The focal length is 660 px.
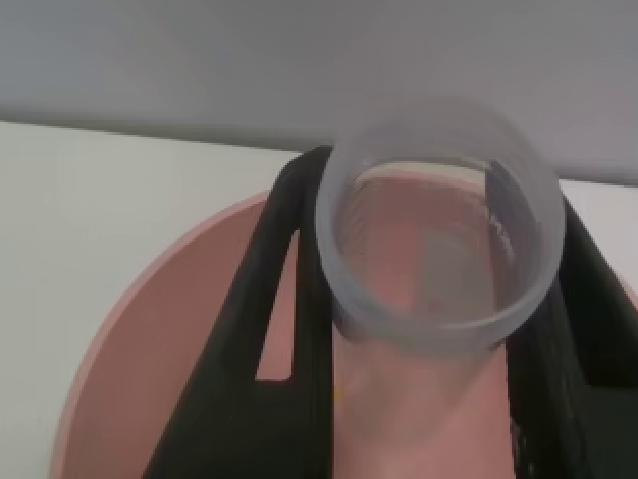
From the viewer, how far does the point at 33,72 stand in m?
0.277

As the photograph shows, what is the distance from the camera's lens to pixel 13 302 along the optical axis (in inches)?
10.15

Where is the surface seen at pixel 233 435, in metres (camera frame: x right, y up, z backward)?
(-0.009, -0.021, -0.071)

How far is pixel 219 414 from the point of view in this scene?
0.074m

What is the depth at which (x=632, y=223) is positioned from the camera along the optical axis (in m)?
0.262

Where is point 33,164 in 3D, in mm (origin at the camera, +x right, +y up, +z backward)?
(-123, 33, -292)

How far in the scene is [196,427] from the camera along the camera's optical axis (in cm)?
7.3

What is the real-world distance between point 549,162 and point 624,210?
3.7cm

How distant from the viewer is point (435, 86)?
244mm

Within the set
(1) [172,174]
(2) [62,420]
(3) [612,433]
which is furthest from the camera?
(1) [172,174]

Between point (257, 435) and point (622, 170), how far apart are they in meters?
0.240

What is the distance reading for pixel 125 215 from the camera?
276 millimetres

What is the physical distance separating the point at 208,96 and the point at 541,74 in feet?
0.430

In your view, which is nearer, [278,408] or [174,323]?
[278,408]

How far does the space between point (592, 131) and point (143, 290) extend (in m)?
0.177

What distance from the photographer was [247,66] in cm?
25.2

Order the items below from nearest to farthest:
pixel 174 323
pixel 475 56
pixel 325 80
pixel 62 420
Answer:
1. pixel 62 420
2. pixel 174 323
3. pixel 475 56
4. pixel 325 80

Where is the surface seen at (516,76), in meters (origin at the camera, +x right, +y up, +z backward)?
(0.071, 0.059, -0.232)

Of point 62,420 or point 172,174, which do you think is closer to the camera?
point 62,420

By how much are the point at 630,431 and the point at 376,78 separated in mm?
194

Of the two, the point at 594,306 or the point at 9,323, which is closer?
the point at 594,306

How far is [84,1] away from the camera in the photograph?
0.781ft
